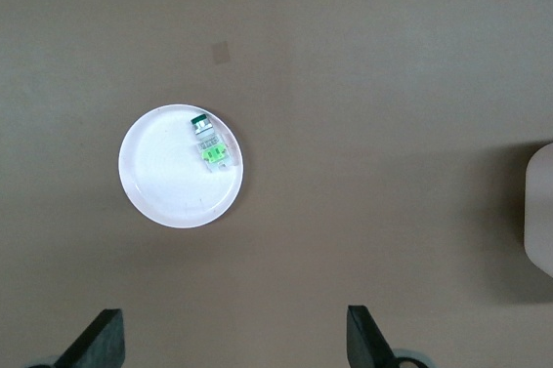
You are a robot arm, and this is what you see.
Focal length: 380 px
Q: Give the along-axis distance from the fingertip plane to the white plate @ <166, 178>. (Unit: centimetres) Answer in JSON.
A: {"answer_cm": 41.5}
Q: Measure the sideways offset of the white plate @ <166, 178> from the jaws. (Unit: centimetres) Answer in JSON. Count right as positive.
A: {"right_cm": -13.6}
